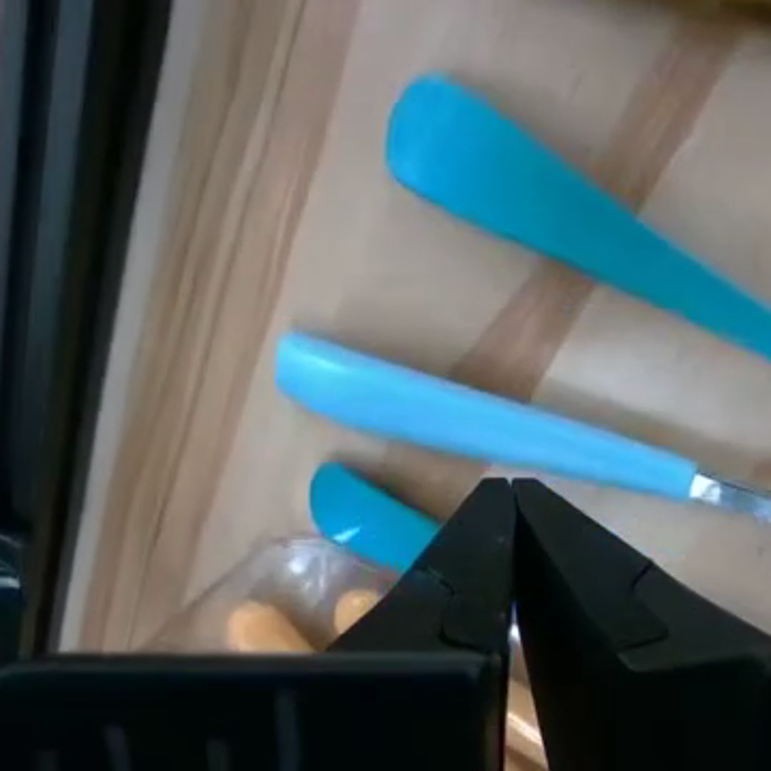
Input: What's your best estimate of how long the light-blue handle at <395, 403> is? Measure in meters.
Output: In the real world, the longest dimension of the light-blue handle at <395, 403> is about 0.086 meters.
